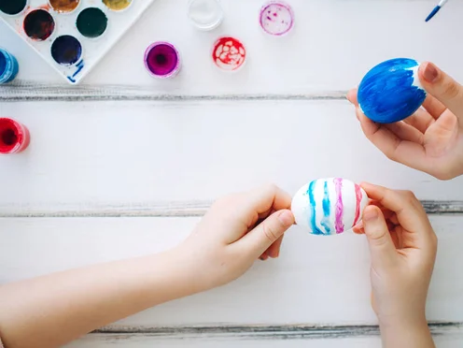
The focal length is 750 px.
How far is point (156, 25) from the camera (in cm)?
62.1
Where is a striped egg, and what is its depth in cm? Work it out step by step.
Position in the image: (329, 206)
Opposite edges: (292, 211), (368, 199)
Apparent size = sqrt((368 - 292)**2 + (211 - 199)**2) = 77 px
Real size ~ 5.4 cm
Distance = focal length * real size / apparent size = 750 * 5.4 / 77 = 52.6 cm
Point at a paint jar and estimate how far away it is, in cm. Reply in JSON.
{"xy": [205, 12], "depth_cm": 62.0}
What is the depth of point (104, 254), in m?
0.620
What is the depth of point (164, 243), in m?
0.619
